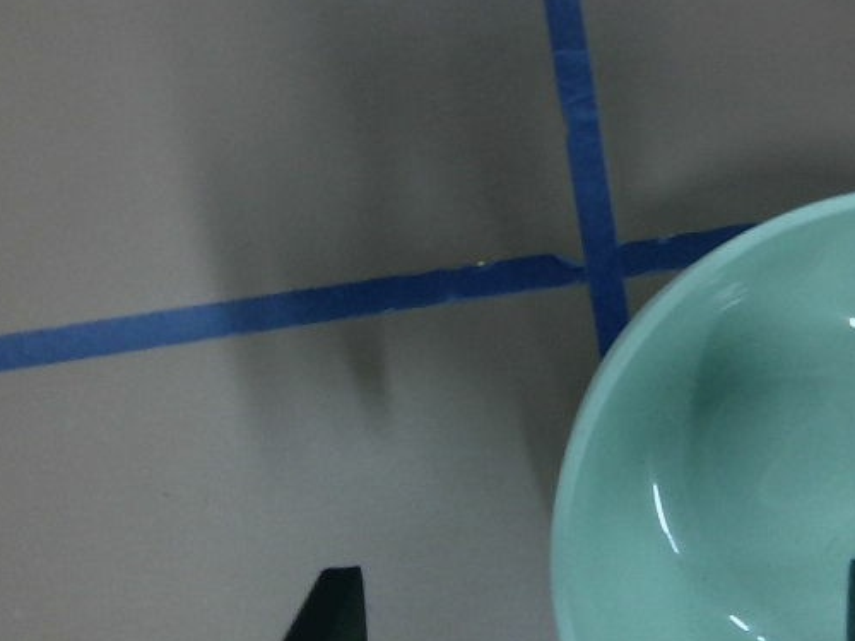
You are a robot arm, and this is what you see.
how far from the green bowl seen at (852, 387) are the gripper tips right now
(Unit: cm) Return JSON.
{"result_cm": 8.0}
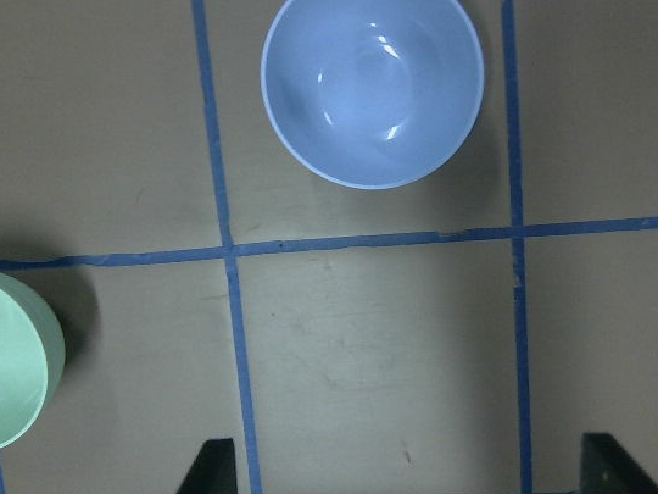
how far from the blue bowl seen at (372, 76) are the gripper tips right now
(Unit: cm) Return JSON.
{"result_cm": 33.3}
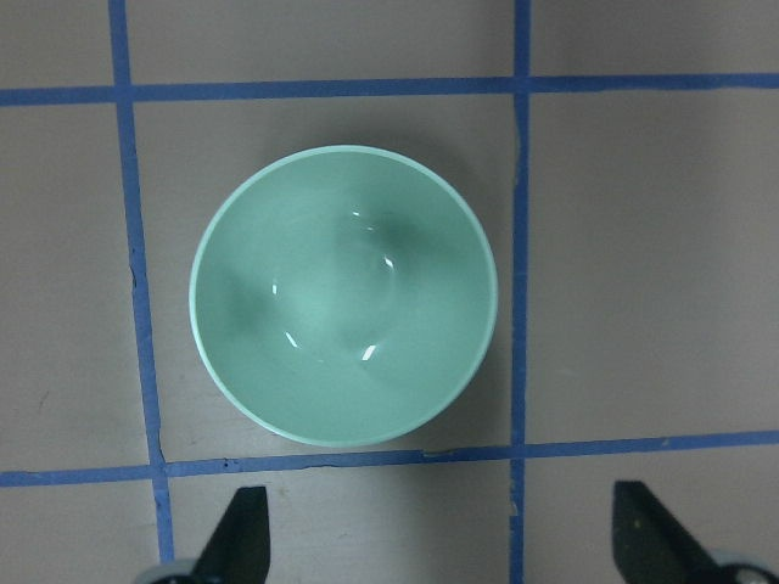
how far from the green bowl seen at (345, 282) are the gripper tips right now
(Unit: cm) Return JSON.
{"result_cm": 20.2}
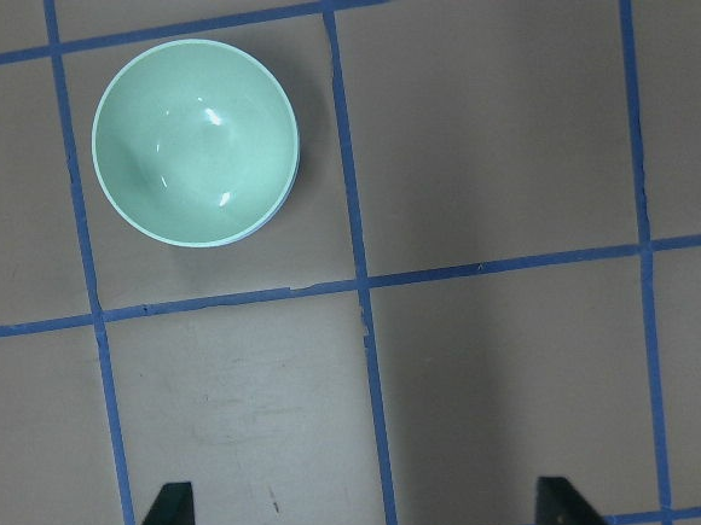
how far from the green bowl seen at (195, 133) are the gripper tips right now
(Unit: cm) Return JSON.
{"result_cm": 38.5}
